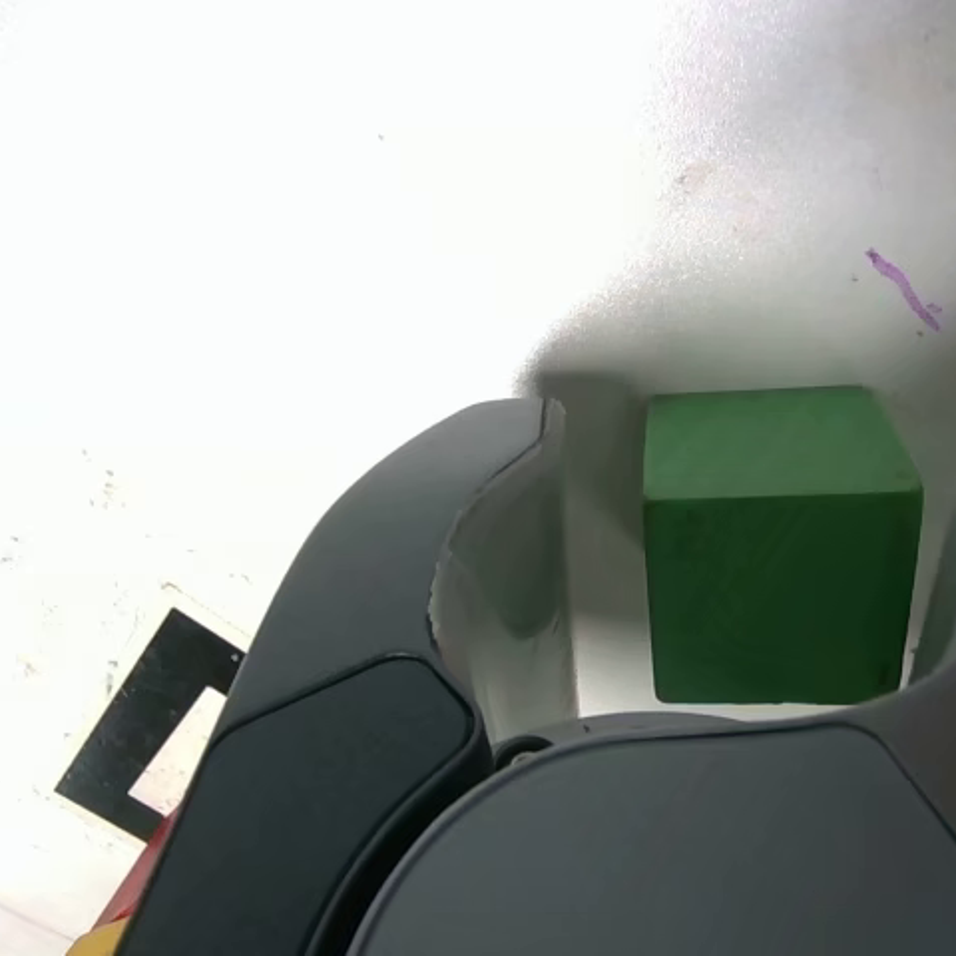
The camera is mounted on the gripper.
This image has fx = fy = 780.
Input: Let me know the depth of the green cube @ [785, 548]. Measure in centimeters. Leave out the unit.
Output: 11.5
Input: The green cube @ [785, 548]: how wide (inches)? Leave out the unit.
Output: 1.6
